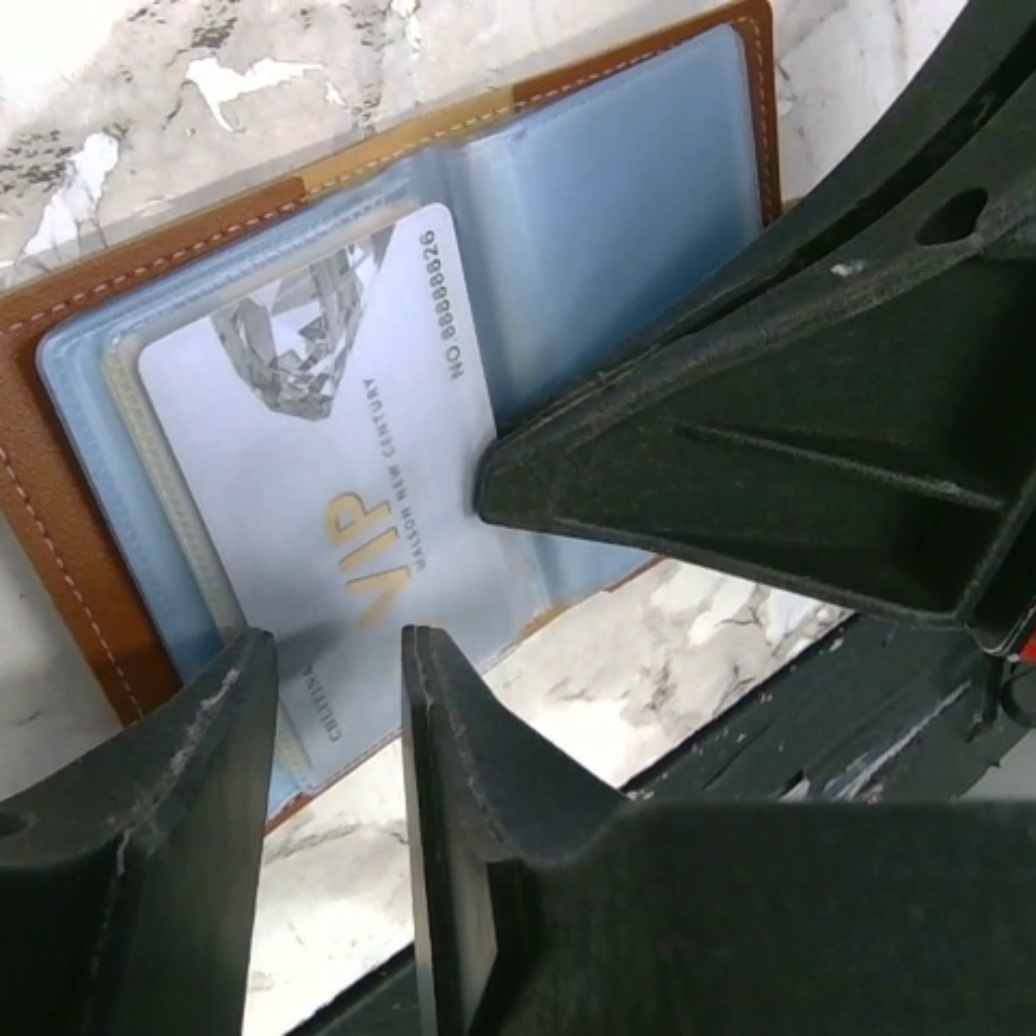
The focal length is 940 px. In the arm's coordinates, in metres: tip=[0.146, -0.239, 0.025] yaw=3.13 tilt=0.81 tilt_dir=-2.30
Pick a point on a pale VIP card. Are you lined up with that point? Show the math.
Pale VIP card: at (329, 473)
Going straight down, the gripper lands at: (316, 631)
Offset right in the picture ≈ 0.002 m
Offset up in the picture ≈ 0.027 m
Picture right, in the arm's axes = (cos(yaw), sin(yaw)) = (cos(3.13), sin(3.13)) = (-1.000, 0.012)
Picture up, in the arm's axes = (-sin(yaw), cos(yaw)) = (-0.012, -1.000)
Move = offset right × picture right + offset up × picture up = 0.002 × (-1.000, 0.012) + 0.027 × (-0.012, -1.000) = (-0.002, -0.027) m
Goal = tip + move = (0.146, -0.239) + (-0.002, -0.027) = (0.144, -0.266) m
Length of the move = √((-0.002)² + (-0.027)²) = 0.027 m
Lined up (within 0.02 m)? 0.027 ≥ 0.02, so no
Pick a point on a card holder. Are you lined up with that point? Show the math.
Card holder: at (11, 467)
Going straight down, the gripper lands at: (316, 631)
Offset right in the picture ≈ -0.045 m
Offset up in the picture ≈ 0.033 m
Picture right, in the arm's axes = (cos(yaw), sin(yaw)) = (cos(3.13), sin(3.13)) = (-1.000, 0.012)
Picture up, in the arm's axes = (-sin(yaw), cos(yaw)) = (-0.012, -1.000)
Move = offset right × picture right + offset up × picture up = -0.045 × (-1.000, 0.012) + 0.033 × (-0.012, -1.000) = (0.045, -0.034) m
Goal = tip + move = (0.146, -0.239) + (0.045, -0.034) = (0.191, -0.273) m
Length of the move = √(0.045² + (-0.034)²) = 0.056 m
Lined up (within 0.02 m)? 0.056 ≥ 0.02, so no
